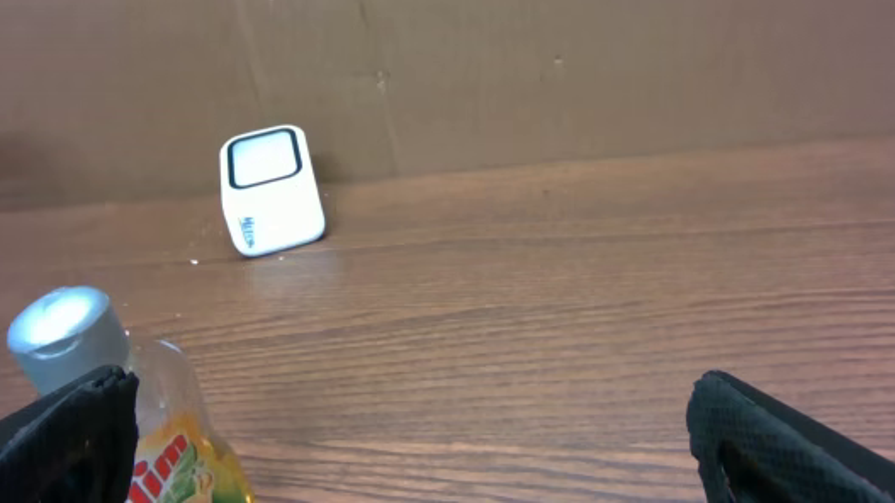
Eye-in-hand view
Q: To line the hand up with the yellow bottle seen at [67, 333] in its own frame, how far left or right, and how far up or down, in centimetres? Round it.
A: Left: 12 cm, down: 4 cm.
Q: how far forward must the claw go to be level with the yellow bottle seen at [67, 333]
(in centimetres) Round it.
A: 7 cm.
